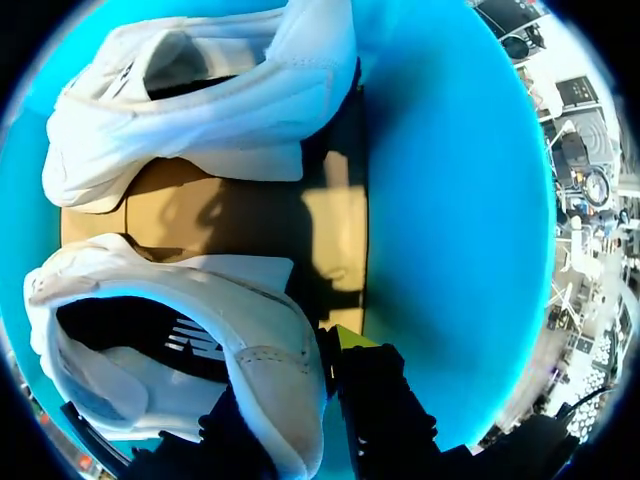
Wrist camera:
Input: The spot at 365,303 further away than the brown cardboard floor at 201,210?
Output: Yes.
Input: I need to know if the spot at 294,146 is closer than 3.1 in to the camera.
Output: No.
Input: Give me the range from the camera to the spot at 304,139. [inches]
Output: The distance from the camera to the spot at 304,139 is 4.2 in.
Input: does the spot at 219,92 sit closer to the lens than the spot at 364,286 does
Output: Yes.
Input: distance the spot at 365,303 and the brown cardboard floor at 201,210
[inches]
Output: distance from the spot at 365,303 to the brown cardboard floor at 201,210 is roughly 5.8 in
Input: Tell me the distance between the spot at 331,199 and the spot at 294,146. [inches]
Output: The vector from the spot at 331,199 to the spot at 294,146 has a length of 2.2 in.
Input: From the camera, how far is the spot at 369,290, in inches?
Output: The spot at 369,290 sits 6.3 in from the camera.
